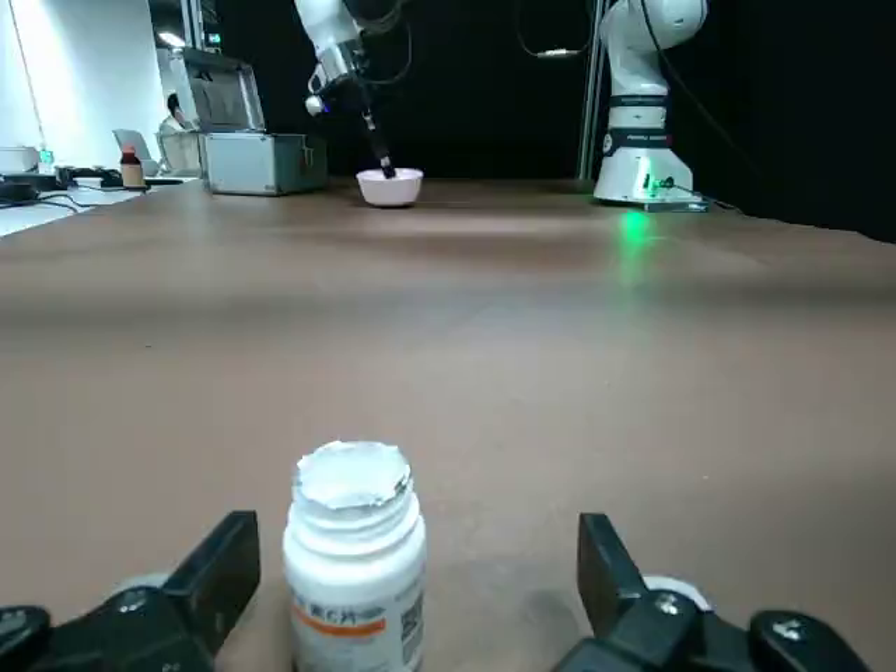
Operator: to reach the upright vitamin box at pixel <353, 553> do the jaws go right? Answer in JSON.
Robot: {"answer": false}
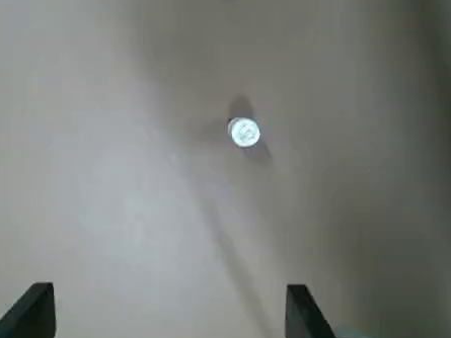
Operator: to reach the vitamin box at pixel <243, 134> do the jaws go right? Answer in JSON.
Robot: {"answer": true}
